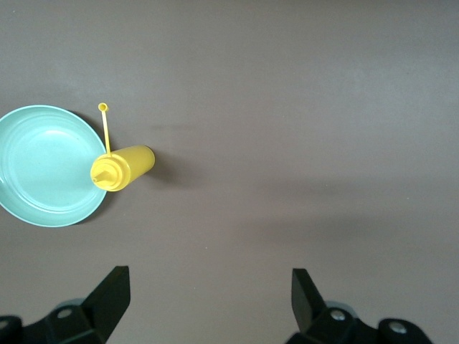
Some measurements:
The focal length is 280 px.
How far is the mint-green plate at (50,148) displaced vertically from the end effector's aim, in the end effector frame?
[A] up 7 centimetres [B] down 7 centimetres
A
Work out how far left or right the yellow squeeze bottle is from the claw.
[A] left 12 centimetres [B] right 12 centimetres
A
Estimate depth: the yellow squeeze bottle.
[A] 55 centimetres [B] 32 centimetres
B
which way to nudge the arm for the mint-green plate, left or right
[A] left [B] right
A
Give the along-axis distance from the fingertip plane to the mint-green plate.
[A] 30 centimetres [B] 58 centimetres
A
